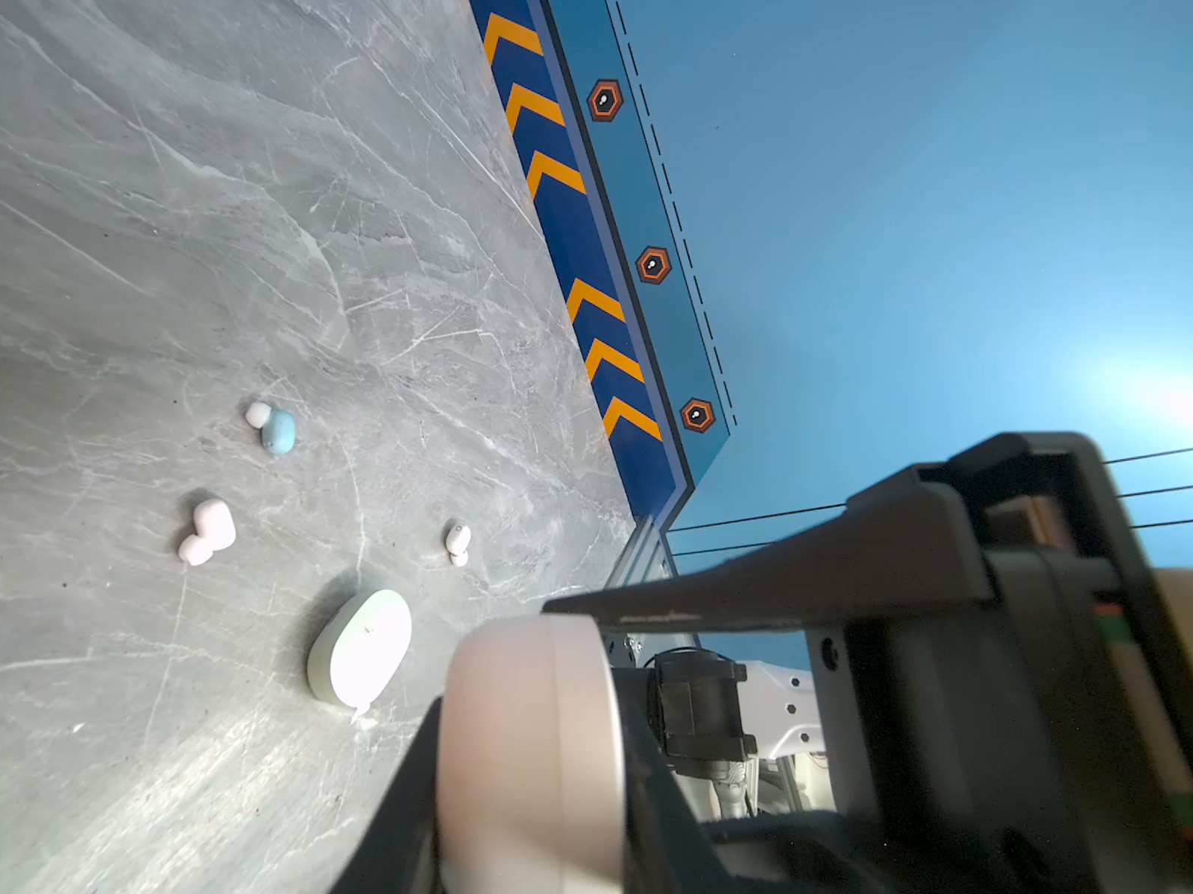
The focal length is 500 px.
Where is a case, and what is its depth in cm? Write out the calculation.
Pixel: (533, 743)
Opposite edges: (437, 754), (622, 754)
Size in pixels = 622 − 437 = 185 px
Physical size ≈ 2.6 cm
Depth = focal length × physical size / size in pixels = 500 × 2.6 / 185 = 7.0 cm
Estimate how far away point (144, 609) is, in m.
0.20
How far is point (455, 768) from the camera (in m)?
0.07
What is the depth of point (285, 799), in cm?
23.6
